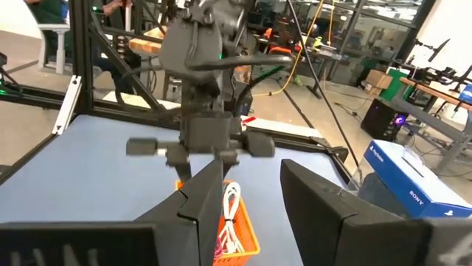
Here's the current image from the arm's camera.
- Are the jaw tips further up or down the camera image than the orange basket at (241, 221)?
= up
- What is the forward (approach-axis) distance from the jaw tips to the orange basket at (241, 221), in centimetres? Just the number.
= 21.2
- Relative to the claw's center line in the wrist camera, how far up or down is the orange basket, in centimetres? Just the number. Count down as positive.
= +21.2
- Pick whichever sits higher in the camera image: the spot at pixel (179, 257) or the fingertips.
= the fingertips
